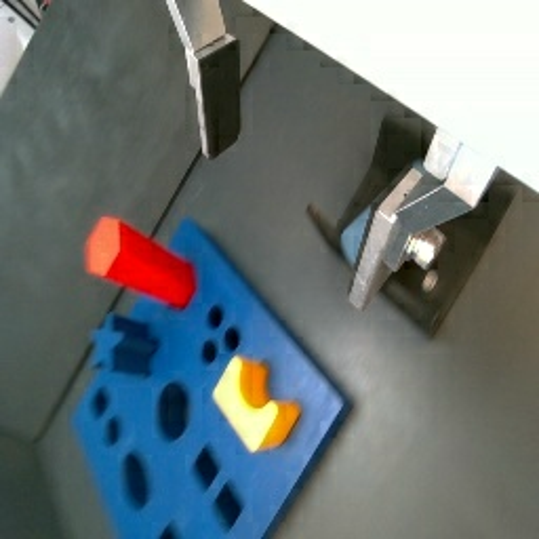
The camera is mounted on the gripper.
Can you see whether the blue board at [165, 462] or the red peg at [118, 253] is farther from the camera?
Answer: The blue board is the farther one.
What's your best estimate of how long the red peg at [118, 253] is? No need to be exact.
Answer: My estimate is 11 cm.
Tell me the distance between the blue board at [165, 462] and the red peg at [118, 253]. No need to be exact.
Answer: About 16 cm.
